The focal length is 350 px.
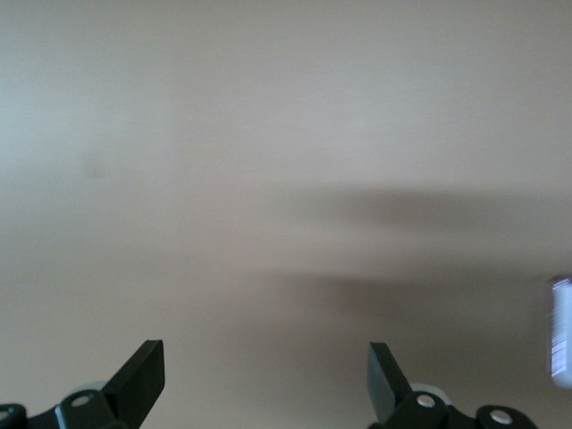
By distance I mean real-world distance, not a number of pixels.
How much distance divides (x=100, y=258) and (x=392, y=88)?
0.35m

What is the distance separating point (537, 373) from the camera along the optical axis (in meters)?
0.29

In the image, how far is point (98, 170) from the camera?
1.218ft

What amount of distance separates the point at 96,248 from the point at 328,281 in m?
0.27

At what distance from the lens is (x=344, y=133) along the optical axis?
29.4 cm

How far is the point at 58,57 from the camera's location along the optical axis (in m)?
0.36

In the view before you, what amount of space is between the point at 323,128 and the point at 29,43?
32.6cm

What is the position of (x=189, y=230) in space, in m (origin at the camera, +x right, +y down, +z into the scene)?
(-0.102, 0.012, 0.355)

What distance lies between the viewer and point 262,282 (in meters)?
0.34

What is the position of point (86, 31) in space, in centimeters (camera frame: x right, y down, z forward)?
(-20.1, -18.6, 34.1)

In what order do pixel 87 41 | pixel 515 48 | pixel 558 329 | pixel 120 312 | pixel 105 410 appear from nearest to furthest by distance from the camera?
1. pixel 105 410
2. pixel 515 48
3. pixel 558 329
4. pixel 87 41
5. pixel 120 312

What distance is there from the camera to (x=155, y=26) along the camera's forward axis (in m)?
0.32

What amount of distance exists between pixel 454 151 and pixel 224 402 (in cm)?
34.7

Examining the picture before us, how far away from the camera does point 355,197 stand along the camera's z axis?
0.992ft

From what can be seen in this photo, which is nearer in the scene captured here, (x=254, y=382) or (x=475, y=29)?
(x=475, y=29)

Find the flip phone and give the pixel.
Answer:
(561,332)

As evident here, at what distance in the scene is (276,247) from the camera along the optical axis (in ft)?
1.09

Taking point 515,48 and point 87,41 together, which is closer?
point 515,48
